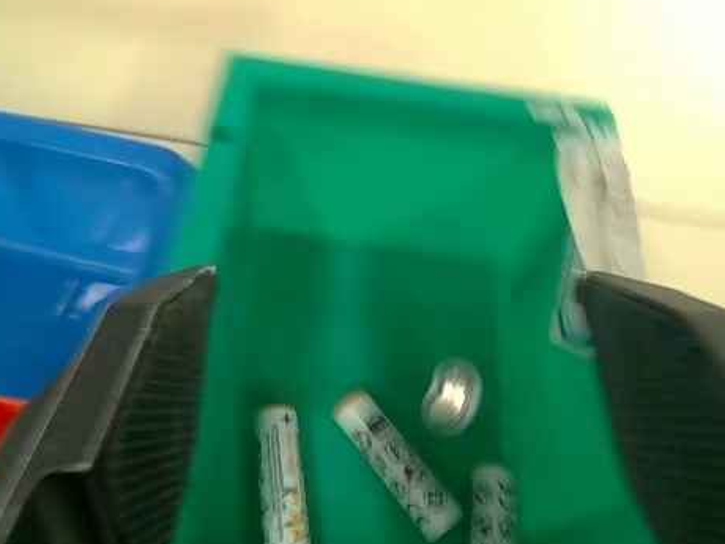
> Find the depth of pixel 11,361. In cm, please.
20.8 cm
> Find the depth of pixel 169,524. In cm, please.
7.1 cm
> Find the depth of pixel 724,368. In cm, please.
7.0 cm
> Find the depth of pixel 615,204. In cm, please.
17.8 cm
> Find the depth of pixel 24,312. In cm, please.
21.6 cm
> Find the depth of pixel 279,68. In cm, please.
19.0 cm
